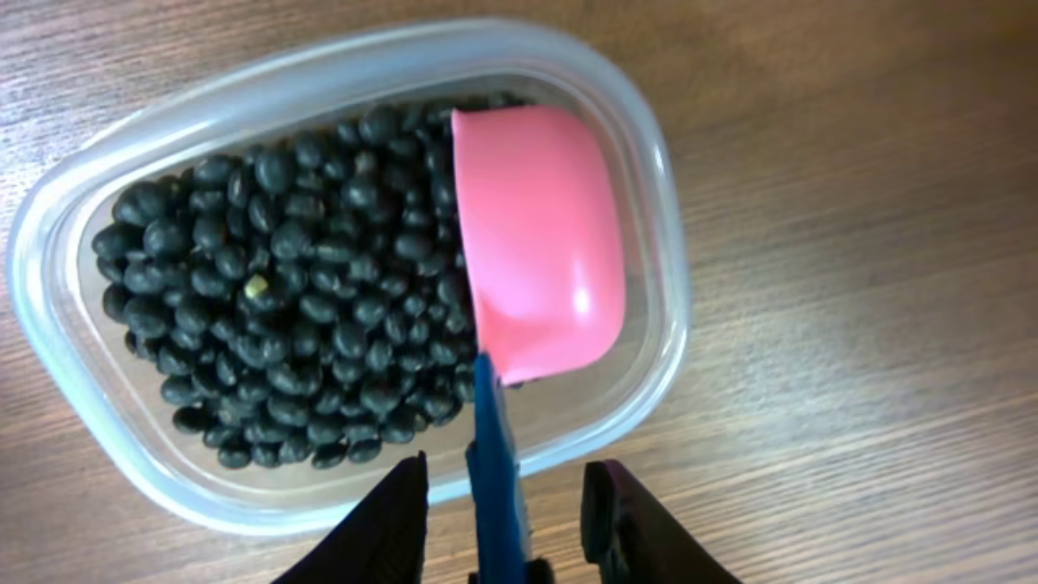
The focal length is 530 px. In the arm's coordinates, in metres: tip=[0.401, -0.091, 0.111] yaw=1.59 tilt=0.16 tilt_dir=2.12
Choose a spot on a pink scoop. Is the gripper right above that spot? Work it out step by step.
Pink scoop: pixel (531, 172)
Spot straight below the gripper: (490, 363)
Offset right in the image ~ 0.011 m
Offset up in the image ~ 0.049 m
Image right, in the arm's axes = (cos(yaw), sin(yaw)) = (cos(1.59), sin(1.59)) = (-0.019, 1.000)
Image up, in the arm's axes = (-sin(yaw), cos(yaw)) = (-1.000, -0.019)
Move = offset right * image right + offset up * image up = 0.011 * (-0.019, 1.000) + 0.049 * (-1.000, -0.019) = (-0.049, 0.010) m
Goal = tip + move = (0.401, -0.091) + (-0.049, 0.010) = (0.352, -0.081) m
Distance to move = sqrt((-0.049)**2 + 0.010**2) = 0.050 m
Lined up (within 0.02 m)? 0.050 >= 0.02, so no
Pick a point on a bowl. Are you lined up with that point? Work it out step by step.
Bowl: pixel (459, 57)
Spot straight below the gripper: (490, 363)
Offset right in the image ~ -0.005 m
Offset up in the image ~ 0.074 m
Image right, in the arm's axes = (cos(yaw), sin(yaw)) = (cos(1.59), sin(1.59)) = (-0.019, 1.000)
Image up, in the arm's axes = (-sin(yaw), cos(yaw)) = (-1.000, -0.019)
Move = offset right * image right + offset up * image up = -0.005 * (-0.019, 1.000) + 0.074 * (-1.000, -0.019) = (-0.074, -0.006) m
Goal = tip + move = (0.401, -0.091) + (-0.074, -0.006) = (0.327, -0.097) m
Distance to move = sqrt((-0.074)**2 + (-0.006)**2) = 0.074 m
Lined up (within 0.02 m)? 0.074 >= 0.02, so no
